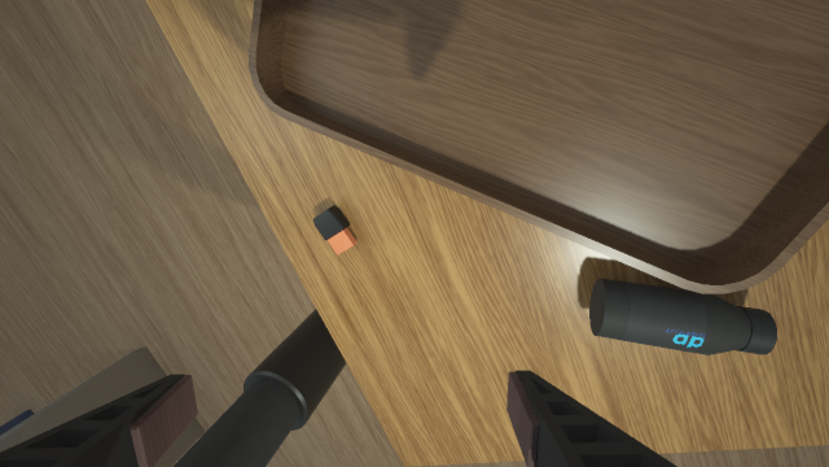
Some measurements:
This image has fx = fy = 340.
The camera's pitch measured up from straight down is 26°.
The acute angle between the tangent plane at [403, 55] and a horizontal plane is 0°.
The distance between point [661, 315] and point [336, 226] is 25.2 cm.
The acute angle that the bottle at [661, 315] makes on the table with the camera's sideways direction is 1°.
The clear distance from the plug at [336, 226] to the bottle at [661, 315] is 20.1 cm.
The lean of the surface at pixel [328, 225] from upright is 89°.
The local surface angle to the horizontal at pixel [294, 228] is 0°.
